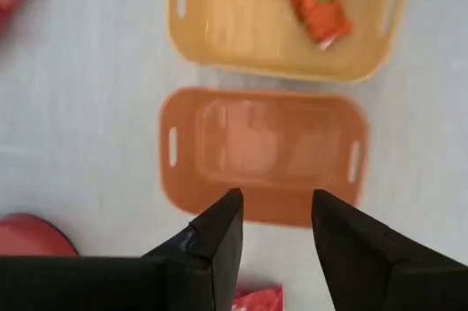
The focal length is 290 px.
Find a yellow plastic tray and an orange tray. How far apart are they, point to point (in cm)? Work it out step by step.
Yellow plastic tray: pixel (236, 30), depth ≈ 24.9 cm
Orange tray: pixel (276, 143), depth ≈ 26.6 cm
Difference in the image plane ≈ 10.5 cm
Depth difference = 26.6 - 24.9 = 1.7 cm
Total distance = sqrt(difference in the image plane^2 + depth difference^2) = sqrt(10.5^2 + 1.7^2) = 10.6 cm
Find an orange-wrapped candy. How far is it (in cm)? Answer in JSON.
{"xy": [317, 5], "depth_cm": 21.6}
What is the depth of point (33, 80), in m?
0.301
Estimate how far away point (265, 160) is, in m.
0.272
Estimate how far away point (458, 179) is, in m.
0.251
